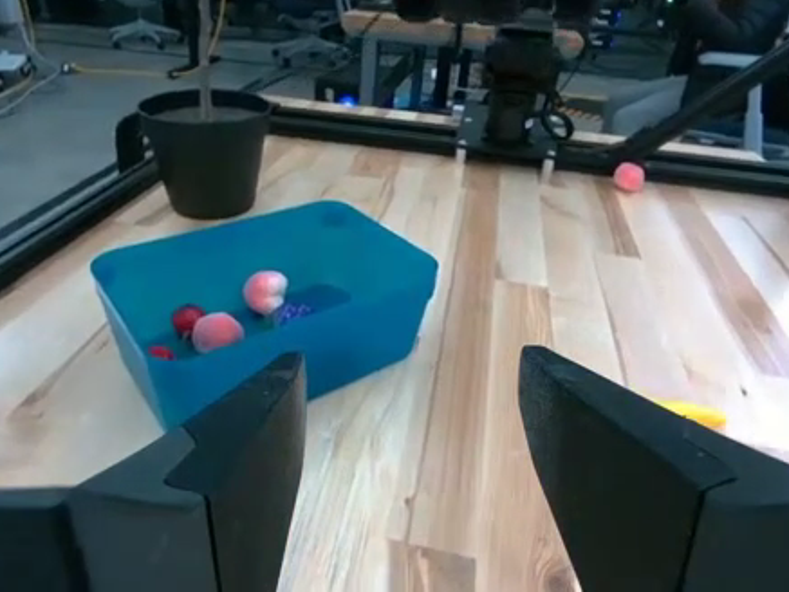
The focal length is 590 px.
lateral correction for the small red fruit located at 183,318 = Left.
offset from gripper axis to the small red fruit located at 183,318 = Left by 12.7 centimetres and down by 10.7 centimetres.
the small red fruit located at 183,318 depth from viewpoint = 39.2 centimetres.
